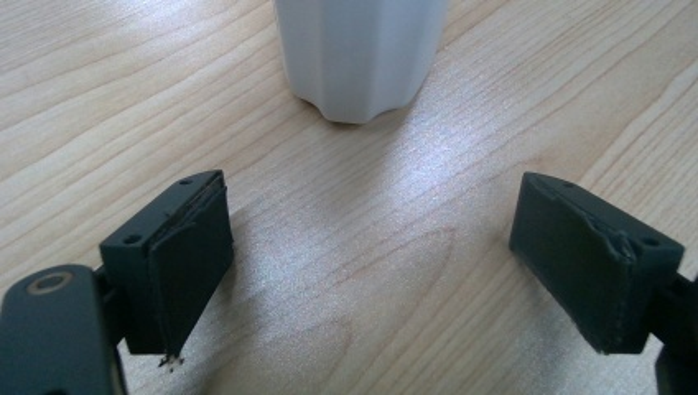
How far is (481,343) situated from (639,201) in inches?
2.75

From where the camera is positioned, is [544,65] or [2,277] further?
[544,65]

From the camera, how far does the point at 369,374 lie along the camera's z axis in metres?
0.088

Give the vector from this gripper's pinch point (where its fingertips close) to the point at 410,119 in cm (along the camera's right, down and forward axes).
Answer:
(1.1, -2.9, 1.0)

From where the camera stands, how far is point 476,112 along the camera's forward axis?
124 millimetres

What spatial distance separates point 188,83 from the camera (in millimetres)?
126

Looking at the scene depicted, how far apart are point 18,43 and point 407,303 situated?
0.165 metres

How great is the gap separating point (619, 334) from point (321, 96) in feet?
0.303

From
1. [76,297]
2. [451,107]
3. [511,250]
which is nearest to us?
[76,297]

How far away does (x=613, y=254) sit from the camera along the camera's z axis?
6.1cm

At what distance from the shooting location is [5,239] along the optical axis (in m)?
0.099

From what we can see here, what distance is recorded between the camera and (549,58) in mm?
136

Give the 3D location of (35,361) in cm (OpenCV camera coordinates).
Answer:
(-4.1, 2.1, 4.7)

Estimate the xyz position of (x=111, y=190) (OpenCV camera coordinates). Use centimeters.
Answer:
(-7.2, -0.2, 10.7)

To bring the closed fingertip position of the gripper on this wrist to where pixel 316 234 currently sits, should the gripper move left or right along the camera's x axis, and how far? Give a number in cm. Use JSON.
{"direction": "left", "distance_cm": 1.9}

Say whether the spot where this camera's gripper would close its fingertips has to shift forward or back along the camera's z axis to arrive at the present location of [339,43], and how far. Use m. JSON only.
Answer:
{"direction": "back", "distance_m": 0.018}

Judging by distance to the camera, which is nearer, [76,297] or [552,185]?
[76,297]

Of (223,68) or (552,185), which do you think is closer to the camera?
(552,185)

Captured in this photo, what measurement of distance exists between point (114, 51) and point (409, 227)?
124mm

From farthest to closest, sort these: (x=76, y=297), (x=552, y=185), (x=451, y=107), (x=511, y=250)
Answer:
(x=451, y=107) → (x=511, y=250) → (x=552, y=185) → (x=76, y=297)

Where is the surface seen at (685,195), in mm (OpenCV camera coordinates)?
(106, -1, 112)

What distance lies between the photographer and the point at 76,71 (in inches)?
4.97

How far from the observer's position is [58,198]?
0.105m

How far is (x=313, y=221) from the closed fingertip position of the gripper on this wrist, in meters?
0.022

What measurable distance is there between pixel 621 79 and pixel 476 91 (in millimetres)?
57

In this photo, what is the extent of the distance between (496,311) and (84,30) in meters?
0.174

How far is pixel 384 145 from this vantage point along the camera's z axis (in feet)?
0.384
